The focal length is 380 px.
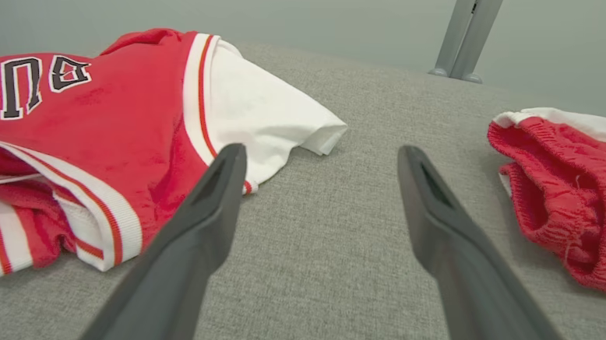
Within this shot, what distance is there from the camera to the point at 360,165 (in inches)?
10.11

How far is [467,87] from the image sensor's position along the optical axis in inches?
14.69

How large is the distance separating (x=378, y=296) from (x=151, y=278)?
0.143 metres

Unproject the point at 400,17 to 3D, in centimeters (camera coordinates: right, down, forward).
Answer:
(17.5, -27.3, 65.3)

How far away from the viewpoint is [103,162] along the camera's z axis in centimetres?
20.3

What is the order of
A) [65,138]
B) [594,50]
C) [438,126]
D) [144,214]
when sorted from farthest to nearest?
1. [594,50]
2. [438,126]
3. [65,138]
4. [144,214]

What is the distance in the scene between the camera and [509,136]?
24.6cm

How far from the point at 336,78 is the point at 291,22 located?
38.9 cm

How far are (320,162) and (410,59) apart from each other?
0.526 metres

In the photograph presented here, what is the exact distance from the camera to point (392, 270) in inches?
7.87

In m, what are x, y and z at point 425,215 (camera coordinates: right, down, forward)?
(0.026, 0.010, 0.081)

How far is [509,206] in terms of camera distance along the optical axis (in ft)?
0.788

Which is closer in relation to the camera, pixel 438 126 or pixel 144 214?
pixel 144 214

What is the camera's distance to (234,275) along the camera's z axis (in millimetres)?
192

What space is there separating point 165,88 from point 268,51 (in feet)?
0.535

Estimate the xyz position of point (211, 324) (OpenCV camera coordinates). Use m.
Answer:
(-0.040, 0.069, 0.175)

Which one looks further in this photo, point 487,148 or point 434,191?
point 487,148

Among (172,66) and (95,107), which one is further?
(172,66)

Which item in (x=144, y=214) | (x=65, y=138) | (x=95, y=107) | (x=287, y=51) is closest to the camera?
(x=144, y=214)

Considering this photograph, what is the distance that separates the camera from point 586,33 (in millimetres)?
618

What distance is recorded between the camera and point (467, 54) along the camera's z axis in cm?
68.2

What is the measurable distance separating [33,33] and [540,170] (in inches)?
37.36

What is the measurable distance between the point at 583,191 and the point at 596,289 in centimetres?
5.4
